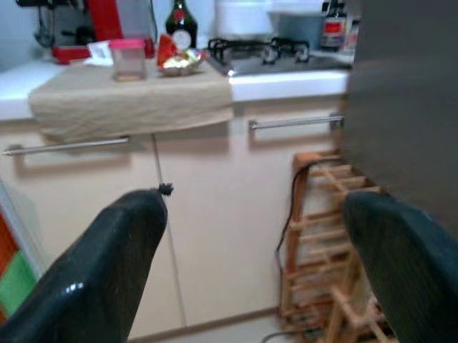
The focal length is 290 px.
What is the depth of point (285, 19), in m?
0.90
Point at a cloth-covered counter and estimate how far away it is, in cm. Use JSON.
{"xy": [129, 96], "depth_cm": 50.6}
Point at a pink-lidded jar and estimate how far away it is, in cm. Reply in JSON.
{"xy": [129, 58], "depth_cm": 54.0}
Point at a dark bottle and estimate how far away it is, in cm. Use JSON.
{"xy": [182, 28], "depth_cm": 88.1}
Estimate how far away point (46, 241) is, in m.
0.64
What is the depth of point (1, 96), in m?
0.49
